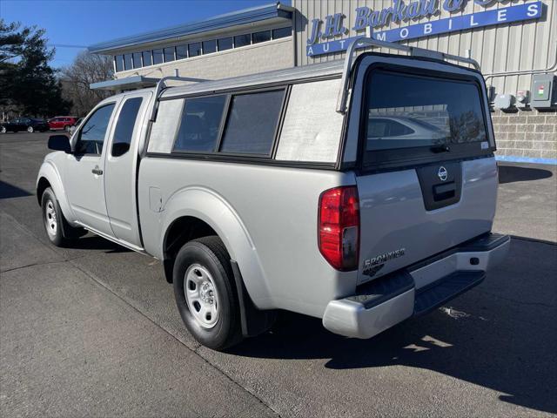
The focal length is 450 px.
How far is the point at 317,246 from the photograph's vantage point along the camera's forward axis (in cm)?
261

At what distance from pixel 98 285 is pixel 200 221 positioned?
1.86m

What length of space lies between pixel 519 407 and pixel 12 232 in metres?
7.02

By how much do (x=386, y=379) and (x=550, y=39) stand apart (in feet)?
40.6

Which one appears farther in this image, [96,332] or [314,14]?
[314,14]

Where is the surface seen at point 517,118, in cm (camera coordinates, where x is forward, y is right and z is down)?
(1300, 689, -260)

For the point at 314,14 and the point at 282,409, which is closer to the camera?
the point at 282,409

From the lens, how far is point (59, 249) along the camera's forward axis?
19.7ft

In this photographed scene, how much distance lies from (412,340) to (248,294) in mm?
1459

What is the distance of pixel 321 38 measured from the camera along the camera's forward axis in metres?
17.3

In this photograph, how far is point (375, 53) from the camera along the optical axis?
107 inches

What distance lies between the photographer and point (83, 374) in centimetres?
313

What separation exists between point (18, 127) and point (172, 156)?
47936 millimetres

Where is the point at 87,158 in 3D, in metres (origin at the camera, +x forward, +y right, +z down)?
(4.92, -2.08, -0.56)

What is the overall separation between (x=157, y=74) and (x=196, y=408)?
28.7 meters

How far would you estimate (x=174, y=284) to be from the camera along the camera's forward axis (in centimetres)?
367

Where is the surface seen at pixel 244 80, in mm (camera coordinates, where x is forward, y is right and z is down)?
(3266, -243, -930)

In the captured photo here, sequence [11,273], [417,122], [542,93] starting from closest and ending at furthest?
[417,122]
[11,273]
[542,93]

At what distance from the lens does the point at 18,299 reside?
4414 millimetres

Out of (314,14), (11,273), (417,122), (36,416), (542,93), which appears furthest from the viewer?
(314,14)

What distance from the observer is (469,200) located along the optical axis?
3443mm

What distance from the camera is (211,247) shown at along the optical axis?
3221 mm
